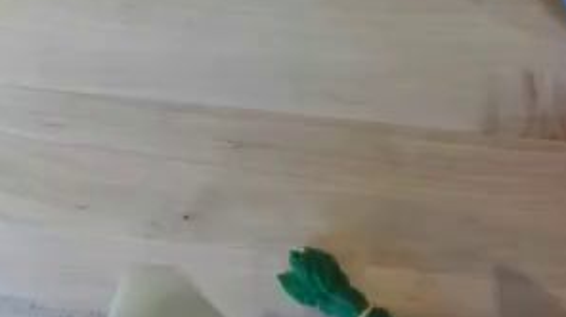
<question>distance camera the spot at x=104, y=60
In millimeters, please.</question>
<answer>Roughly 472 millimeters from the viewpoint.</answer>
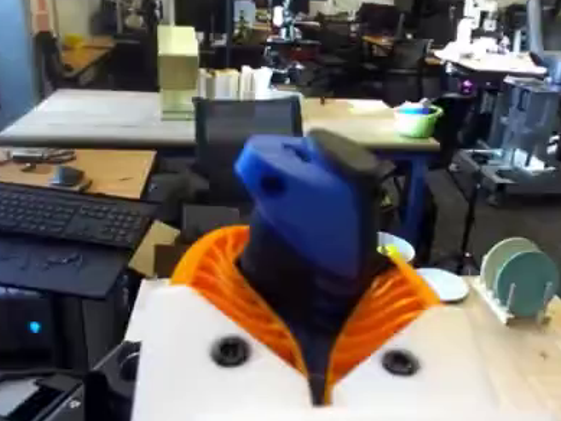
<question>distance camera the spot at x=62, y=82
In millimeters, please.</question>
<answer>Roughly 2950 millimeters from the viewpoint.</answer>
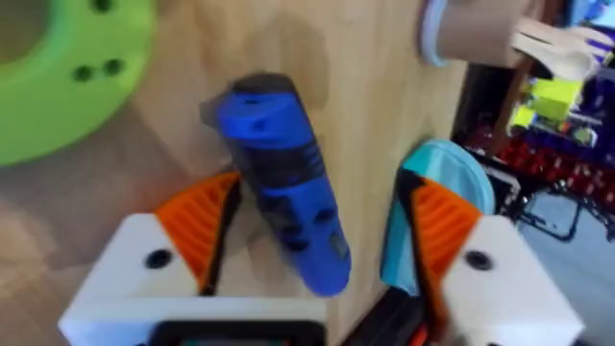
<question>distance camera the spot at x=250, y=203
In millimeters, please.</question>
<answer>Roughly 218 millimeters from the viewpoint.</answer>
